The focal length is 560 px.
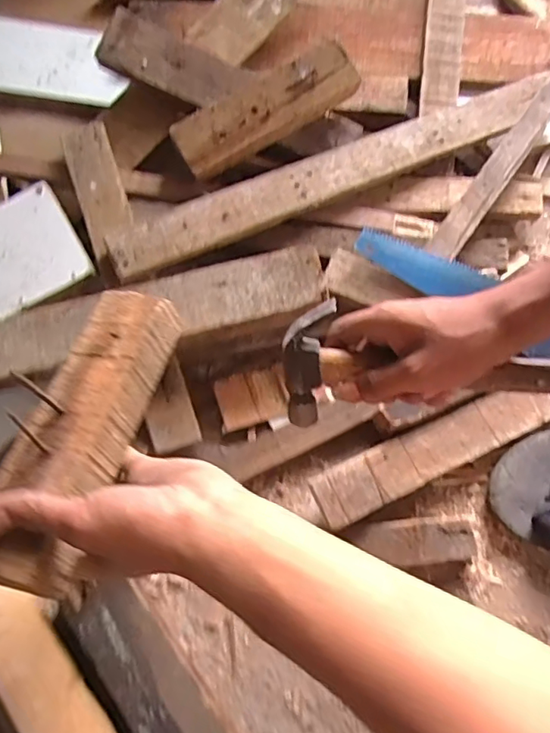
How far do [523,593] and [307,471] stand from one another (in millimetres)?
209

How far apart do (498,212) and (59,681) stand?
1.980 feet

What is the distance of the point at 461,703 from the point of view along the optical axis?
0.22 meters

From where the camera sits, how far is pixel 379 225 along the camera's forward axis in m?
0.59

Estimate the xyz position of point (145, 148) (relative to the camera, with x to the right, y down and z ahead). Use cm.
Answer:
(-15.0, -25.4, 64.1)

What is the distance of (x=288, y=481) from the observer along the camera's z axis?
519 mm

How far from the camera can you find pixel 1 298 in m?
0.55

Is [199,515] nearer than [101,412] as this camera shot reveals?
Yes

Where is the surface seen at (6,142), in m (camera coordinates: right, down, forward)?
(-0.323, -0.269, 0.663)

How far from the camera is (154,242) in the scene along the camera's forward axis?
545mm

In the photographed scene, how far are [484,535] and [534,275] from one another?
253 mm

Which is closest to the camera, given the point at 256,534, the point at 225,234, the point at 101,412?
the point at 256,534

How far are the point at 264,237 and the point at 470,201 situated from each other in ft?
0.71

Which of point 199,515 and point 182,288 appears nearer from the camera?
point 199,515

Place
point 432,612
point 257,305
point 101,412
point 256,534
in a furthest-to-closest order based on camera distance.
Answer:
point 257,305 → point 101,412 → point 256,534 → point 432,612

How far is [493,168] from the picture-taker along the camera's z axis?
0.59m

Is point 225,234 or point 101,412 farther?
point 225,234

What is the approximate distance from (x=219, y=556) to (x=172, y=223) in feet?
1.22

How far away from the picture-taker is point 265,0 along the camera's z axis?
2.181 ft

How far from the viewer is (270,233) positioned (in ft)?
1.91

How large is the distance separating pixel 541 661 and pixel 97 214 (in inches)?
20.81

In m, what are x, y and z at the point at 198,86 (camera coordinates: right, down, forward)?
(-0.087, -0.321, 0.632)

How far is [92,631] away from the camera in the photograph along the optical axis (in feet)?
1.44
